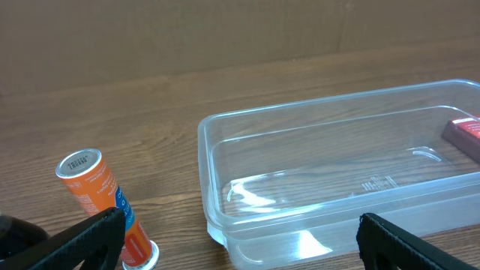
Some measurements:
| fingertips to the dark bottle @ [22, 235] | 7.9 in |
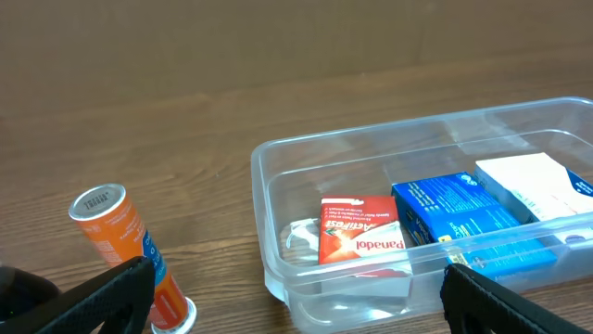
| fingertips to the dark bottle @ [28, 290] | 7.9 in |
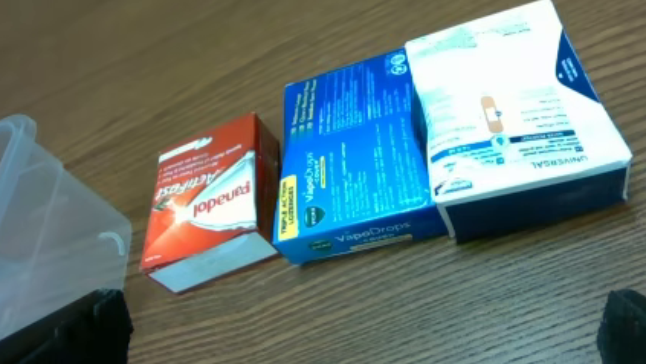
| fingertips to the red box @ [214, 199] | 7.1 in |
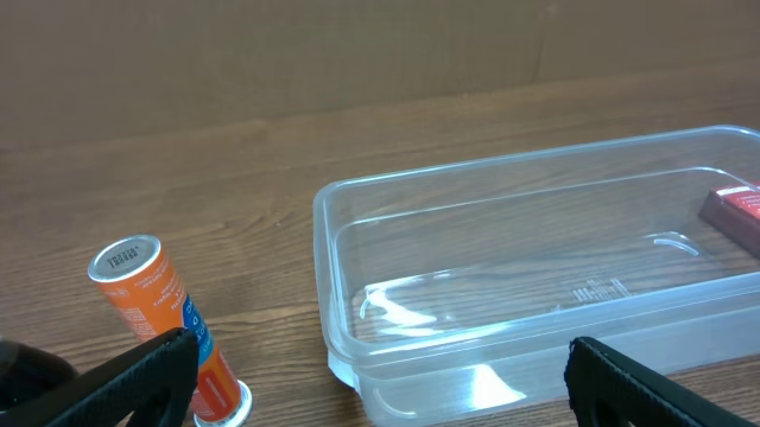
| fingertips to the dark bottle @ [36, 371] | 7.9 in |
